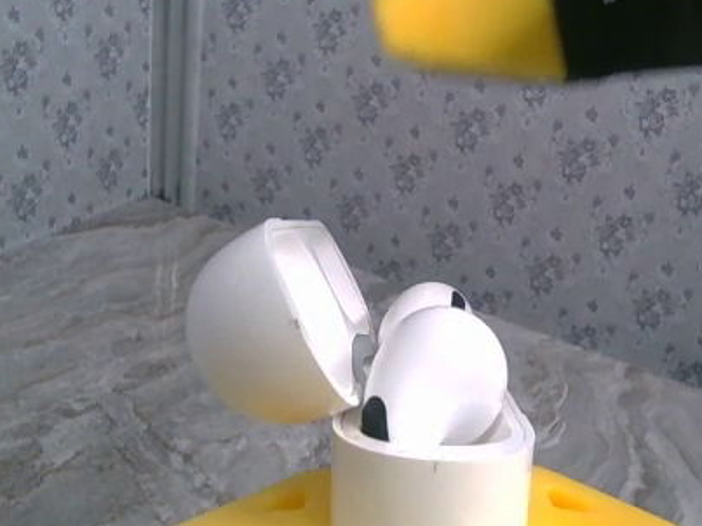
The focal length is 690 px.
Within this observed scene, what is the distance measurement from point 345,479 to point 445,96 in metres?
0.66

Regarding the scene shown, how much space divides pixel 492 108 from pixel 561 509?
0.64 m

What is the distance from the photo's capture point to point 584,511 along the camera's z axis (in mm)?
73

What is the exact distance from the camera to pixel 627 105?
24.37 inches

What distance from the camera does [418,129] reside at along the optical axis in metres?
0.71

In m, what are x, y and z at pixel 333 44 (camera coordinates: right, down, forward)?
(-0.018, -0.228, 0.714)

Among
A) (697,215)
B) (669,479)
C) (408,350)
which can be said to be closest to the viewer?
(408,350)

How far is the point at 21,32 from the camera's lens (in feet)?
2.11

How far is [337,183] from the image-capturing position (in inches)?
30.44

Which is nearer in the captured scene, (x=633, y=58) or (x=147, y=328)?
(x=633, y=58)

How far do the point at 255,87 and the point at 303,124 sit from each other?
0.07 metres

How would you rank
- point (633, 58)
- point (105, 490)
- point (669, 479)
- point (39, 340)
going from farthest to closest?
point (39, 340)
point (669, 479)
point (105, 490)
point (633, 58)

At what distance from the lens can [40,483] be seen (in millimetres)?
427

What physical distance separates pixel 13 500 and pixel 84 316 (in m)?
0.20

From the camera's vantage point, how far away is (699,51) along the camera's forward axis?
14.5cm

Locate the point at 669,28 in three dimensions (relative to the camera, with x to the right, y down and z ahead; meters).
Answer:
(0.072, -0.053, 0.148)

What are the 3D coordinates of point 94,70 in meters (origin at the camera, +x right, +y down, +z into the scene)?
(-0.268, -0.202, 0.732)

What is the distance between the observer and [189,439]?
47.8cm

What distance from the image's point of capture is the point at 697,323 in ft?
2.17

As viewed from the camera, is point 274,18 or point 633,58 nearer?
point 633,58

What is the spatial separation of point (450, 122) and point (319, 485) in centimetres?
64.5

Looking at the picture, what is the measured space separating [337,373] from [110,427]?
1.480 feet

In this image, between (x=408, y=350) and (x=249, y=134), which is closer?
(x=408, y=350)
